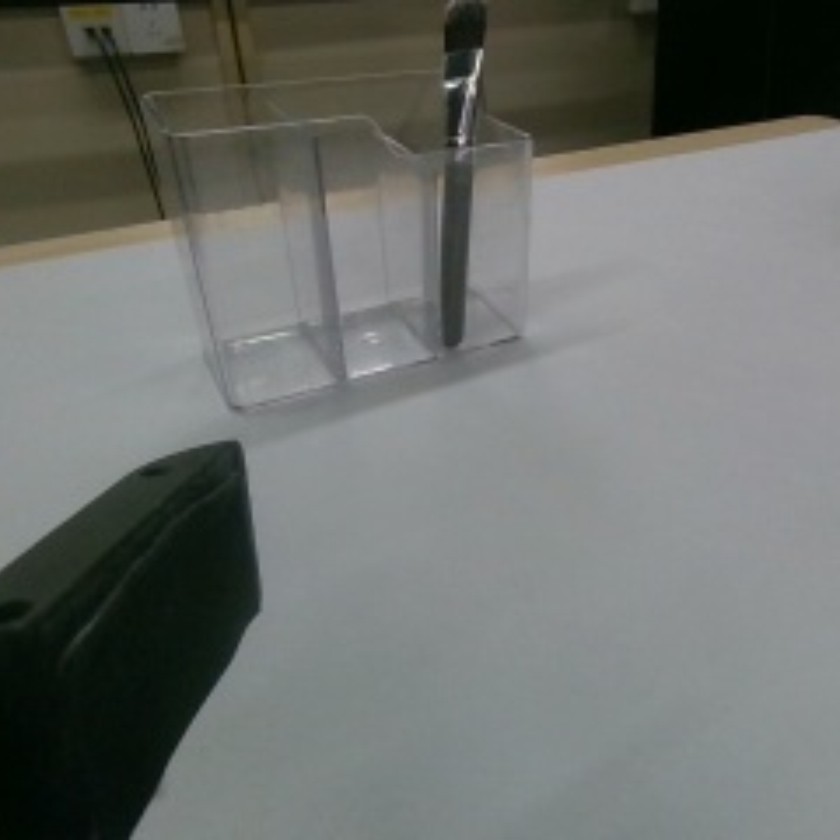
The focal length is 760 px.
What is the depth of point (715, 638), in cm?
20.2
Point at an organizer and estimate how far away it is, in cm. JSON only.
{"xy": [302, 166], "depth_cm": 24.2}
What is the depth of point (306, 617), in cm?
20.3
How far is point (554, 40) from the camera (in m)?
1.693
